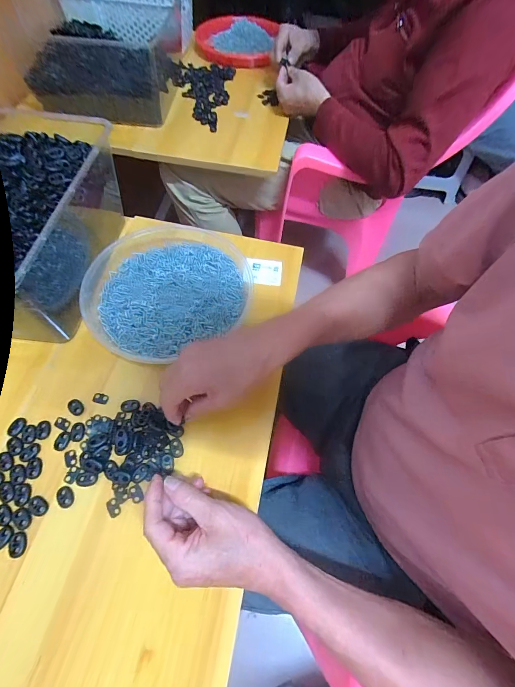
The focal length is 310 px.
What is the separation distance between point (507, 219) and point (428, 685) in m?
0.356

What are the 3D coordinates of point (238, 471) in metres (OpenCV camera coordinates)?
(-0.021, 0.147, 0.358)

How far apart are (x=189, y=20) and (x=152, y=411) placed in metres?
1.058

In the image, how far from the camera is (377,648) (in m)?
0.248

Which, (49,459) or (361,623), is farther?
(49,459)

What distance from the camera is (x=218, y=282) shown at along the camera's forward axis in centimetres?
45.7

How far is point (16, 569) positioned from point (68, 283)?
325 millimetres

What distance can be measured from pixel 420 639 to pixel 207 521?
0.660 ft

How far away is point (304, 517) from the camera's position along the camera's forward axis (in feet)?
1.350

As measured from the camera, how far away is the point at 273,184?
0.753 m

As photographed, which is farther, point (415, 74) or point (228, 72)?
point (228, 72)

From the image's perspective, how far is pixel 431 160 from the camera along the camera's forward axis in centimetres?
58.4

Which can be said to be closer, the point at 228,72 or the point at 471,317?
the point at 471,317

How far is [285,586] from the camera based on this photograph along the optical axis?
0.264 metres

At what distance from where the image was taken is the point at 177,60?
0.778 m

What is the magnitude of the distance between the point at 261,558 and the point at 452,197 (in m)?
1.634

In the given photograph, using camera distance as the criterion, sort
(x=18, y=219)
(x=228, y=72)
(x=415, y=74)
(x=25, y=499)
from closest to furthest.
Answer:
(x=25, y=499) → (x=18, y=219) → (x=415, y=74) → (x=228, y=72)

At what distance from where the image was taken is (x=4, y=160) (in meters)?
0.424

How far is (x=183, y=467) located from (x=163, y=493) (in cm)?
6.6

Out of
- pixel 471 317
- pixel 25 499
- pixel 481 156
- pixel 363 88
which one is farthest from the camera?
pixel 481 156

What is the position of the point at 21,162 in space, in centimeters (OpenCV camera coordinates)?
(-32.1, -24.6, 42.5)

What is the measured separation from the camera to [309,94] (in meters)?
0.670

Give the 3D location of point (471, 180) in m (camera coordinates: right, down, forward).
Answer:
(0.939, -0.715, 1.372)
